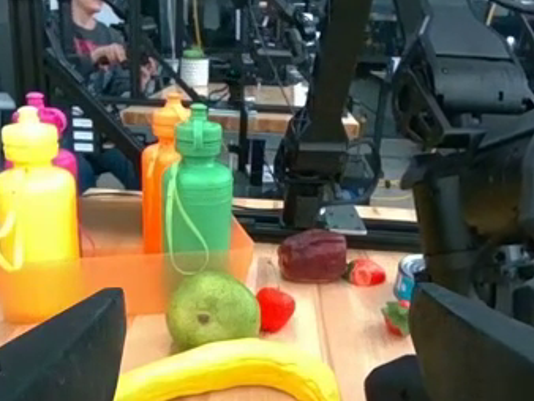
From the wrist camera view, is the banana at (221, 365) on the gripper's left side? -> Yep.
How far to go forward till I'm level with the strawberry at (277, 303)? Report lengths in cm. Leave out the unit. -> 33.7
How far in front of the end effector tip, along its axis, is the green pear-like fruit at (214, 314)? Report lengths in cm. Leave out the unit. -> 27.3
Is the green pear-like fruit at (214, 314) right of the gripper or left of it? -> left
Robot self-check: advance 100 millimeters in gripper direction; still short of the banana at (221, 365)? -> Yep.
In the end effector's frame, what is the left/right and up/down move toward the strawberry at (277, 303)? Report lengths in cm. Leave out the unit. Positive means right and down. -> [3.2, 18.6]
